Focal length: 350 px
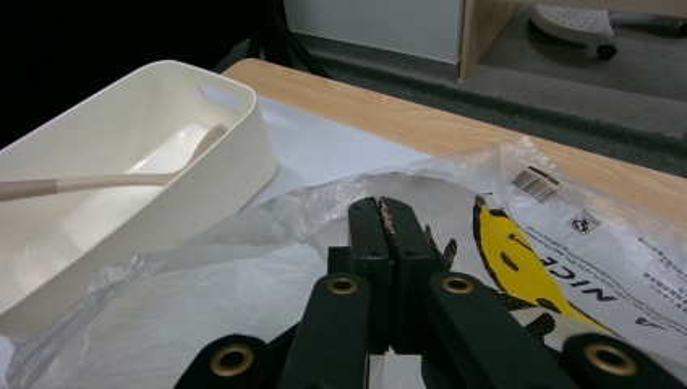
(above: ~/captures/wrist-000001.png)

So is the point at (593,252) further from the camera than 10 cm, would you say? yes
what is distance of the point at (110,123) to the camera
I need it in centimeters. 40.6
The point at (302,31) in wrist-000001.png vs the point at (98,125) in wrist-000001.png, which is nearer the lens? point at (98,125) in wrist-000001.png
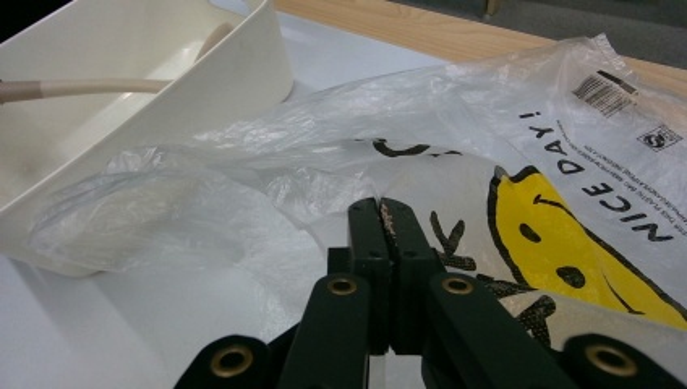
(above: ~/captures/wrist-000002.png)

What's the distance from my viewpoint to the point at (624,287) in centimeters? 19.1
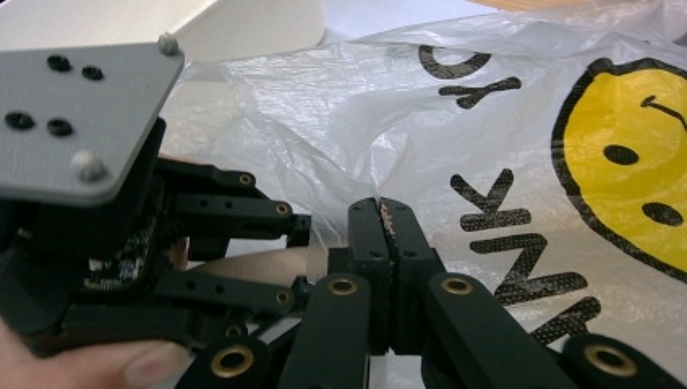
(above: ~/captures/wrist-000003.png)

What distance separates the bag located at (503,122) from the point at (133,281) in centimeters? 23.6
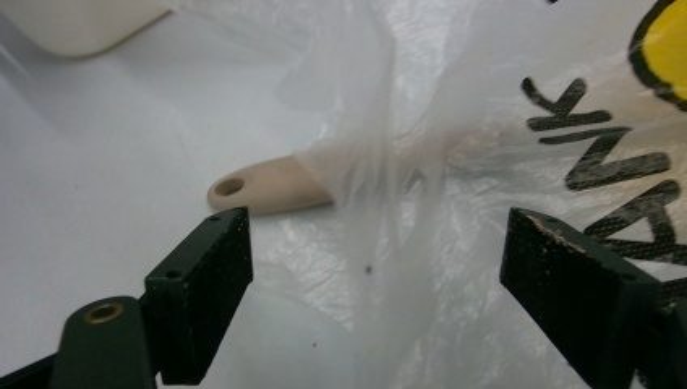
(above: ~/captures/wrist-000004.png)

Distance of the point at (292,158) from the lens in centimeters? 15.1
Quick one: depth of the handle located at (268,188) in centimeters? 14.4
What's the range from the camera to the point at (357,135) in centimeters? 16.7
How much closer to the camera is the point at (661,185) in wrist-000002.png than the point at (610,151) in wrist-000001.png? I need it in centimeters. 89.0
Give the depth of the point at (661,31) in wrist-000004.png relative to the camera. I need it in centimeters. 17.5
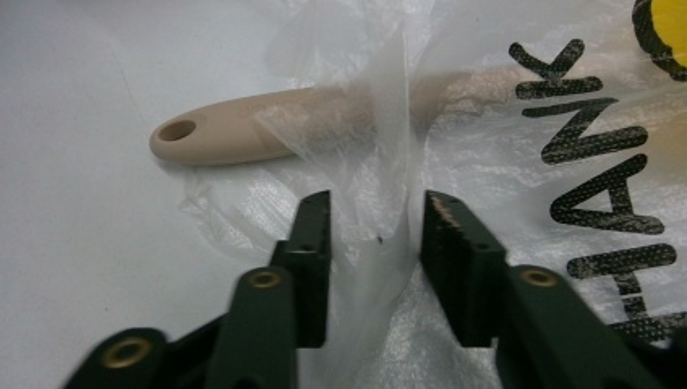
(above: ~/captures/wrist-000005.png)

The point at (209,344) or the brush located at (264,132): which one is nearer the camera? point at (209,344)
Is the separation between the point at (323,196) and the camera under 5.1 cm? no
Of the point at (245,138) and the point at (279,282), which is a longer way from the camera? point at (245,138)
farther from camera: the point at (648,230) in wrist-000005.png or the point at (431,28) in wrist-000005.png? point at (431,28) in wrist-000005.png
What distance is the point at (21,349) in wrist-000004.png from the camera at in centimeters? 13.0
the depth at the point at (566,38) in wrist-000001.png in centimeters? 144.3
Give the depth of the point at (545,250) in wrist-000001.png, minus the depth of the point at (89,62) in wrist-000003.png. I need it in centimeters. 20.6
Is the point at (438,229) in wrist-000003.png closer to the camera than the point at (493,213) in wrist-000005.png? no
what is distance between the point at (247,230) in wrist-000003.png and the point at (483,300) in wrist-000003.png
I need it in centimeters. 11.4
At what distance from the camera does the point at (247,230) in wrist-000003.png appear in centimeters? 16.5
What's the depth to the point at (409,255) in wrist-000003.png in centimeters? 10.0
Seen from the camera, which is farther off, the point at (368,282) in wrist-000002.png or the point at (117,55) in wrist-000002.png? point at (117,55) in wrist-000002.png
